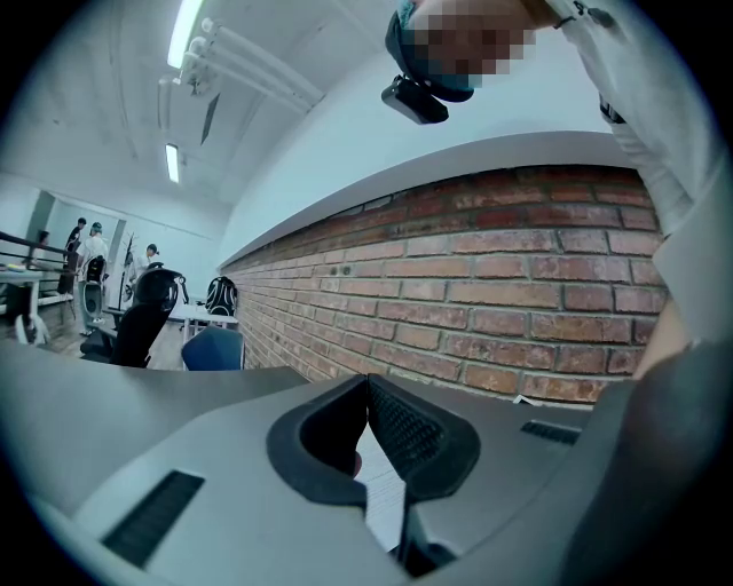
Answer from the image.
**Question:** Tell me whether pixel (426, 365) is closer to the camera than the blue chair @ (215, 350). Answer yes or no.
**Answer:** Yes.

**Question:** What's the length of the vector from pixel (228, 231) to pixel (443, 246) in centimeters?
**Answer:** 368.1cm.

**Question:** Quick one: depth of pixel (425, 160) in centimeters?
**Answer:** 33.8cm.

**Question:** Say the depth of pixel (385, 422). I need it in centimeters.
**Answer:** 8.4cm.

